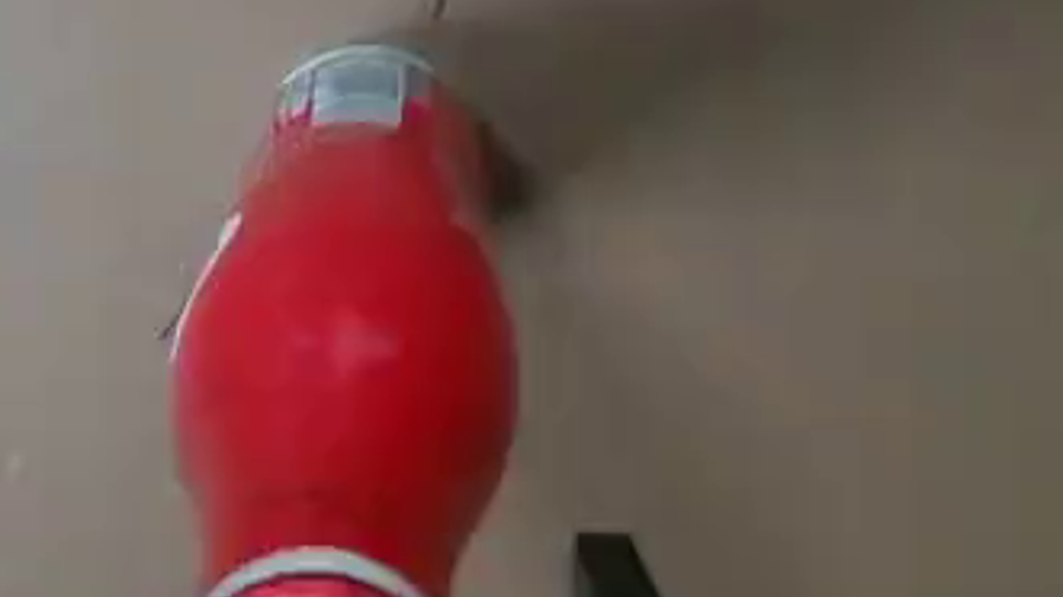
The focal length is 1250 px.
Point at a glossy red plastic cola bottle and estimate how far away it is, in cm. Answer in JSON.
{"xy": [342, 364], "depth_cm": 15.4}
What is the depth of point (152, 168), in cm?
28.9
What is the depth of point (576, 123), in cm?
28.2
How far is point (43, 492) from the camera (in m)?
0.316
